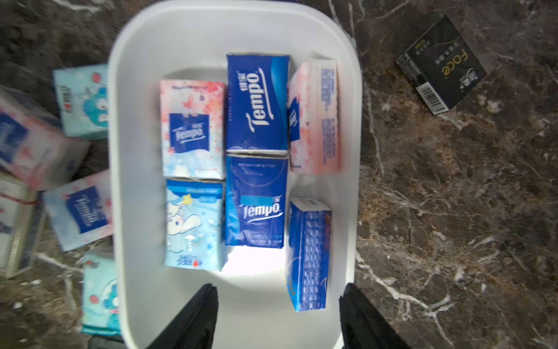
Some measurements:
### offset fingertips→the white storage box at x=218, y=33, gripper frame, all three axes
Left by 4.4 cm; up by 11.3 cm; forward by 10.8 cm.

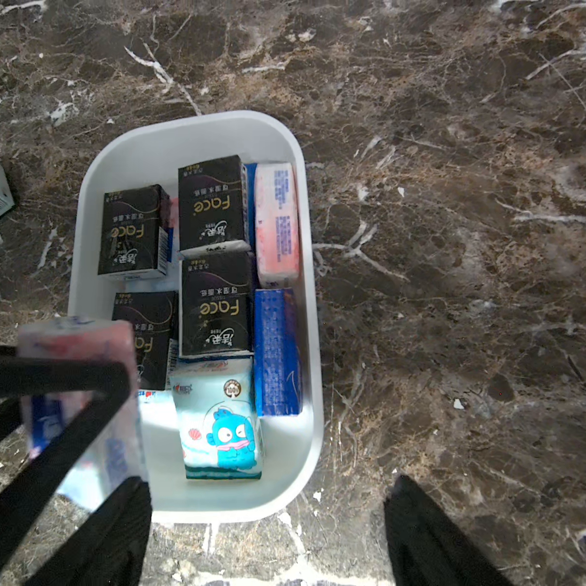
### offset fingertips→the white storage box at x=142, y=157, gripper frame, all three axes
Left by 9.6 cm; up by 6.7 cm; forward by 21.1 cm.

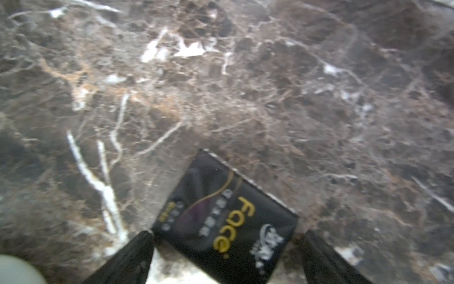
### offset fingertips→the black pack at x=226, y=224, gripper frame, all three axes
Right by 0.0 cm; up by 1.8 cm; back by 0.6 cm.

